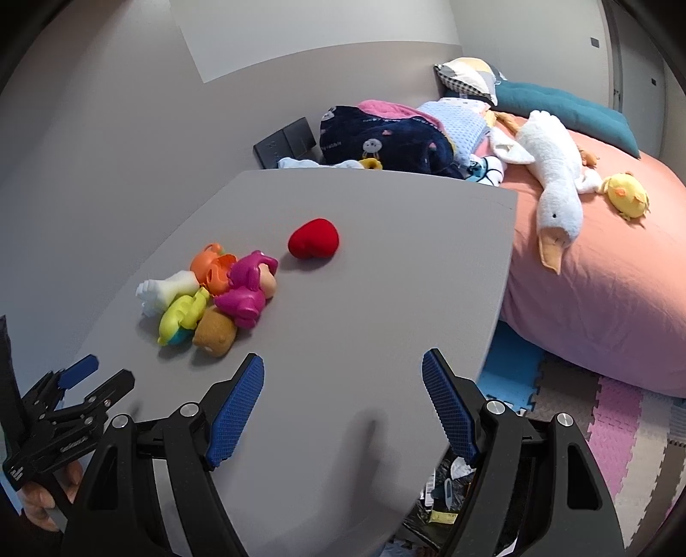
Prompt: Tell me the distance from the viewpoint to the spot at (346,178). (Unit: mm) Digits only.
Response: 333

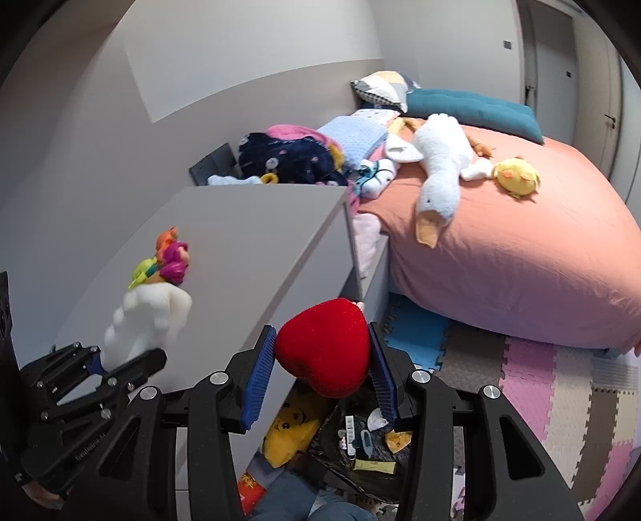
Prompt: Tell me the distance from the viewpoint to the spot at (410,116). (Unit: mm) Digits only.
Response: 1418

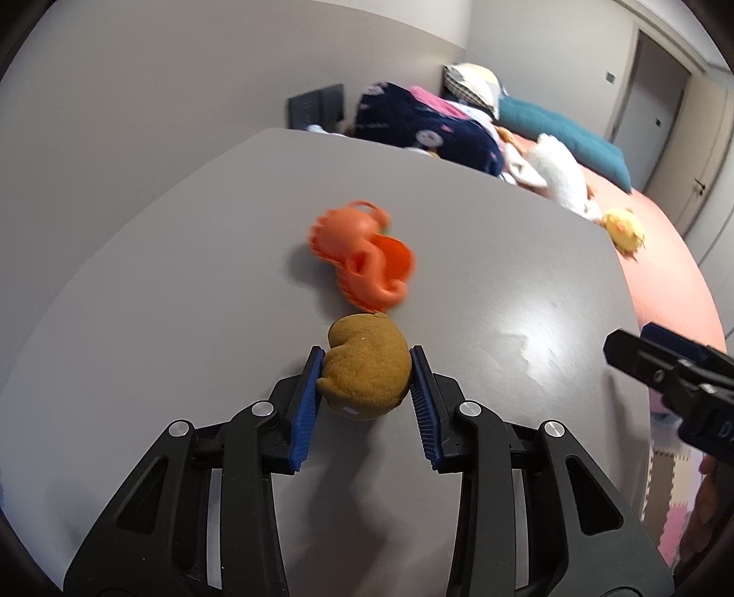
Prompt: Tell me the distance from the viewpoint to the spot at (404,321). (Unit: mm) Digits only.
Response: 159

